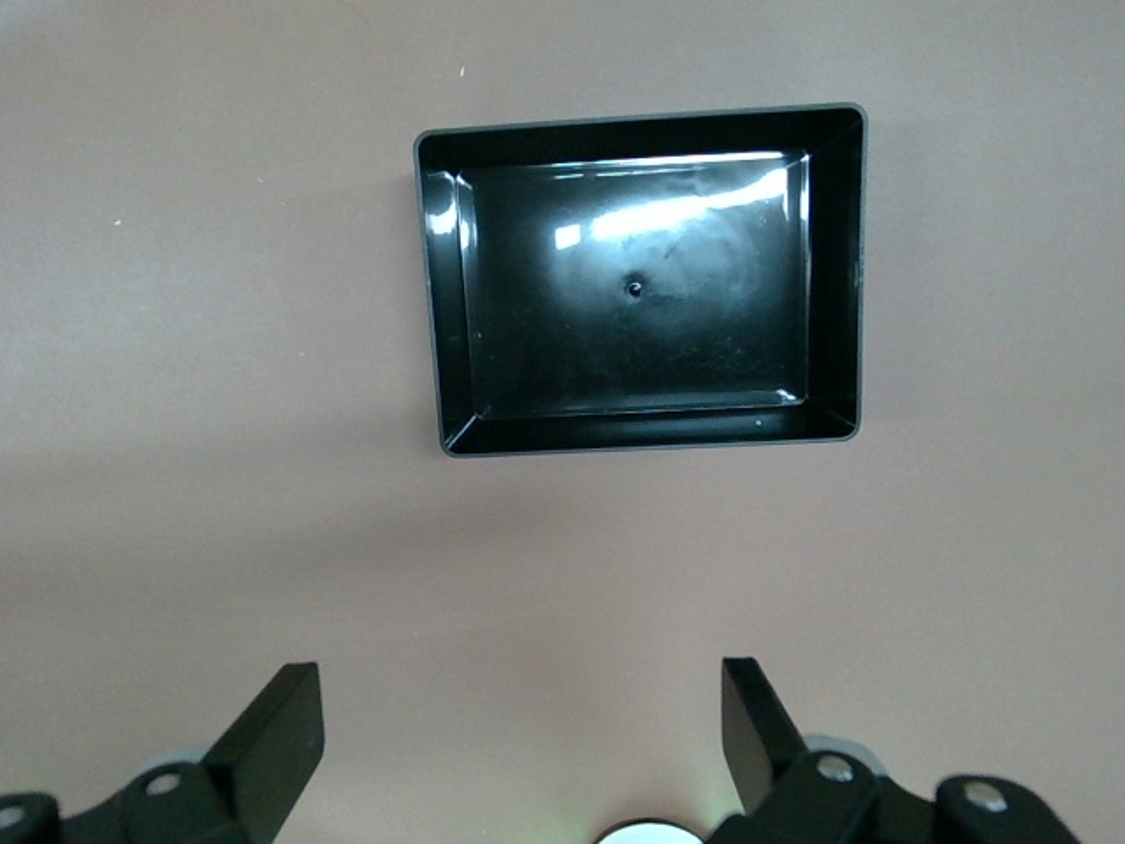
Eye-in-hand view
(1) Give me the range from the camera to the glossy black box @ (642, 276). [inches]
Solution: 23.4 inches
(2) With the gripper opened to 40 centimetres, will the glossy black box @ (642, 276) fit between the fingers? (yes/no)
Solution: yes
